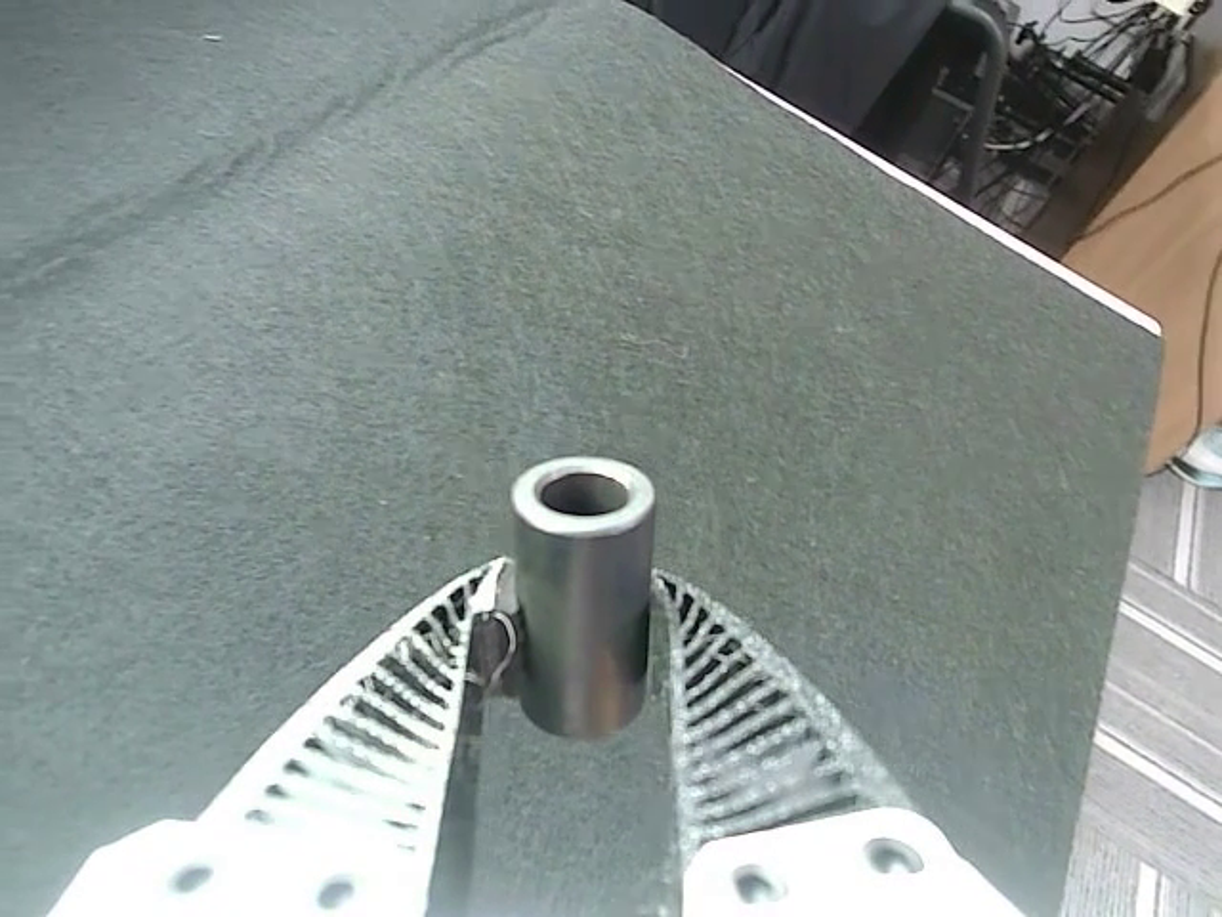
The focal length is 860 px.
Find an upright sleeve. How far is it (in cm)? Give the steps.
Position in the image: (583, 574)
Edge pixels: (518, 597), (650, 597)
Size in pixels = 650 - 518 = 132 px
True size ≈ 1.7 cm
Distance = focal length × true size / size in pixels = 860 × 1.7 / 132 = 11.1 cm
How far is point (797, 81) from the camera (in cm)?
99.0
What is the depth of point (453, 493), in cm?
22.9
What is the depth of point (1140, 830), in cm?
108.0
